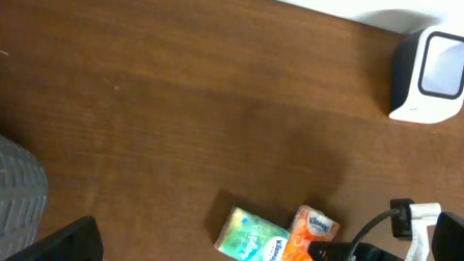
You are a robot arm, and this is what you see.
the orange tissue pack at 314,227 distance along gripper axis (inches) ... 9.4
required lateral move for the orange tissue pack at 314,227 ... right
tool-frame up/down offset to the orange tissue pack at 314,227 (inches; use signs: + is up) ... -9.2
